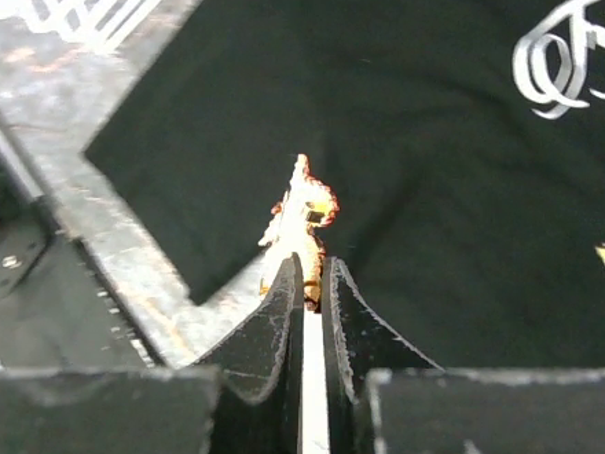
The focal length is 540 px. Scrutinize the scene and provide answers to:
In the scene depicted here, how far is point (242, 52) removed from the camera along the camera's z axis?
15.39 inches

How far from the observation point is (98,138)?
0.447 m

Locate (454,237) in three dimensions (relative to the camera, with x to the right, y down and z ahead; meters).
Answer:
(0.084, 0.006, 0.293)

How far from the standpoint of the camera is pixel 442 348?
11.30 inches

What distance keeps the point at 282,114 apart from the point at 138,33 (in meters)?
0.181

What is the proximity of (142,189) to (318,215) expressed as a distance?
0.954ft

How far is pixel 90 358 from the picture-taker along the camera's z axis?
406 millimetres

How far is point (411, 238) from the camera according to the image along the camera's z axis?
0.998 feet

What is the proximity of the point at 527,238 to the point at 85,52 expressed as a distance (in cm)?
41.2

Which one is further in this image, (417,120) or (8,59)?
(8,59)

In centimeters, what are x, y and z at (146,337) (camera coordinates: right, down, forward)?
(-11.0, 7.8, 38.9)

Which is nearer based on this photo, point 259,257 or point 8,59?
point 259,257

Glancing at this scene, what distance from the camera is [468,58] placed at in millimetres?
305

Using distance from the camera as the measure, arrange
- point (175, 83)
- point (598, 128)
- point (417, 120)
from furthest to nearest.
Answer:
point (175, 83), point (417, 120), point (598, 128)

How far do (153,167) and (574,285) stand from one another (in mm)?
300

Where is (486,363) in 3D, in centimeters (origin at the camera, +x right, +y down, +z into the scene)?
(9.4, 7.0, 27.5)

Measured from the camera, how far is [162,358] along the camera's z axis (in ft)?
1.241

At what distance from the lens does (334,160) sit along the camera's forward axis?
336 mm

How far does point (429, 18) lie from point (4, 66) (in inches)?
17.44

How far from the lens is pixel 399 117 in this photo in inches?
12.56

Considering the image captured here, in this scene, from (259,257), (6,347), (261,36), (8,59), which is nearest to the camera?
(259,257)

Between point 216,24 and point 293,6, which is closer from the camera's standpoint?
point 293,6

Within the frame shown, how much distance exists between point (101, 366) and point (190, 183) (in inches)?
5.81
